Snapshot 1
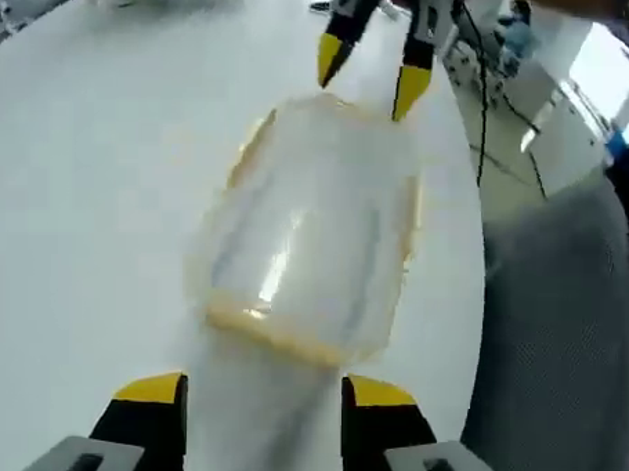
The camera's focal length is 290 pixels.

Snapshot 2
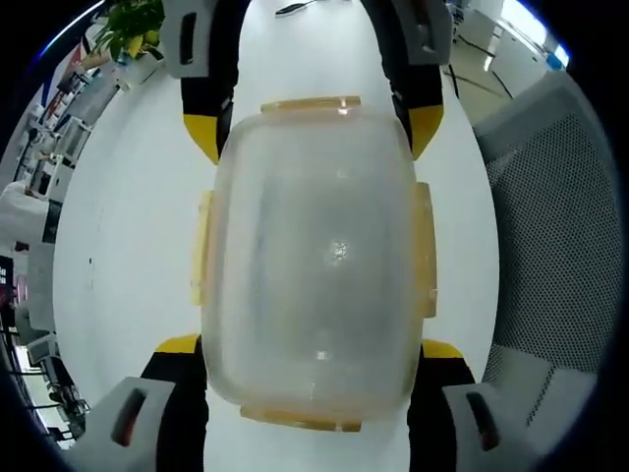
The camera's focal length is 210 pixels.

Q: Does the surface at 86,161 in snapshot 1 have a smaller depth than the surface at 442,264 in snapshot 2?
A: No
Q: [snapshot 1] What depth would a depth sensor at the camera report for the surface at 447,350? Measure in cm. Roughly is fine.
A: 22 centimetres
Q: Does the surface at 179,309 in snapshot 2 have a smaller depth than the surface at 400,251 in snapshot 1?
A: Yes
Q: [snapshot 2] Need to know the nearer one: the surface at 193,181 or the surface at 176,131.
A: The surface at 193,181
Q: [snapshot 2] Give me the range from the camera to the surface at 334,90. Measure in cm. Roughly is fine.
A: 20 centimetres
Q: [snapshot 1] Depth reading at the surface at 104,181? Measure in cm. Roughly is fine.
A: 21 centimetres
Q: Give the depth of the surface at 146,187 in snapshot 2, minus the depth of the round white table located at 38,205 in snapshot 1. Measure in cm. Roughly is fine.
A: 4 centimetres
